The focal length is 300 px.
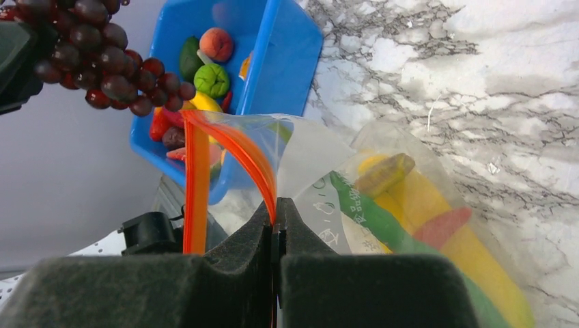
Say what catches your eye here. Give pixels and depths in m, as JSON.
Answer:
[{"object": "zipper", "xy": [233, 146], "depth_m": 0.139}]

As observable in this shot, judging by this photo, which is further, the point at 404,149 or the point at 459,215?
the point at 404,149

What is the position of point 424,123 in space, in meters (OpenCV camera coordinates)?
(0.143, -0.046, 0.319)

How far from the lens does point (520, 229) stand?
0.248 metres

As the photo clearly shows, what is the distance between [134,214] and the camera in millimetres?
769

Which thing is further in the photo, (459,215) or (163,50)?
(163,50)

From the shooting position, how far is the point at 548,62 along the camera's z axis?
25.2 cm

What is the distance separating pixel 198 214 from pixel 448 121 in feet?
0.866

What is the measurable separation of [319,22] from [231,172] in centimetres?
27.3

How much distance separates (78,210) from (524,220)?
814 millimetres

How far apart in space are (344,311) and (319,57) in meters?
0.450

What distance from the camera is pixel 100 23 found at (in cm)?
21.4

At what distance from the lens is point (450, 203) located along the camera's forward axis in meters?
0.284

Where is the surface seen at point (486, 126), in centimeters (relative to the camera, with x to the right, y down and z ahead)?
(18.4, -3.8, 27.7)

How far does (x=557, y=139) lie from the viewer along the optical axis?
0.240m

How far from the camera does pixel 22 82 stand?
0.229 metres

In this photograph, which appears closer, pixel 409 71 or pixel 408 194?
pixel 408 194

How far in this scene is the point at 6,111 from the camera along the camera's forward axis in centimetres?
24.3
